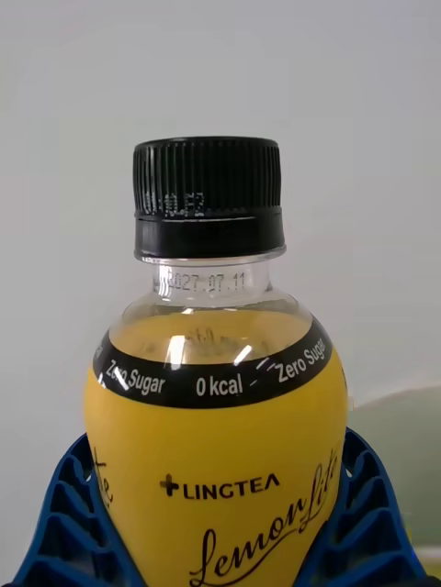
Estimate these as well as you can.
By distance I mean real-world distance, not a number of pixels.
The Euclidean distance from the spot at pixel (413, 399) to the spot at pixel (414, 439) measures 4.2cm.
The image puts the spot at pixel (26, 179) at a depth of 44.8cm.
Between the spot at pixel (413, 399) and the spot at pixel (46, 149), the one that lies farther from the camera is the spot at pixel (46, 149).
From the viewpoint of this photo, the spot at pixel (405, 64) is 30.8cm away.
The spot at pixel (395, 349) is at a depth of 34.6cm.
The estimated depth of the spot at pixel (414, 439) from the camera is 35.2cm.
